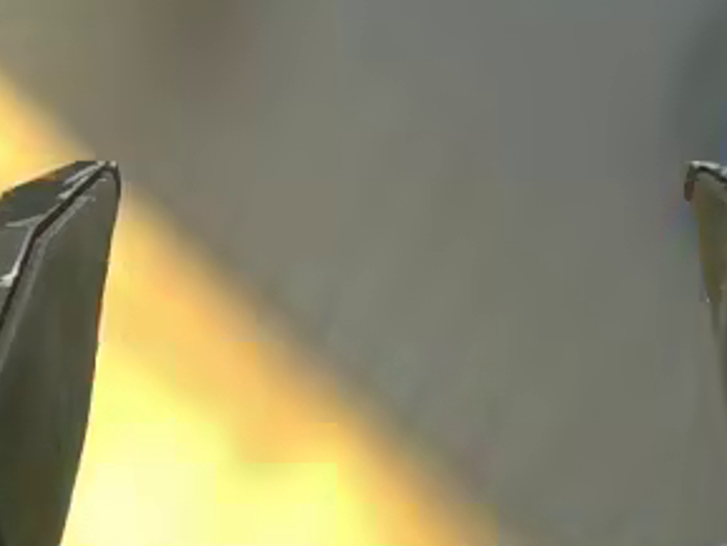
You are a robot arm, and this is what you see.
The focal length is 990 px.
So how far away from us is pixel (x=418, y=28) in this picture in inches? 11.3in
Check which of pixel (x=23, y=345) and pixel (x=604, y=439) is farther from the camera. pixel (x=604, y=439)
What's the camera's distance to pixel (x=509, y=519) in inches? 13.7in
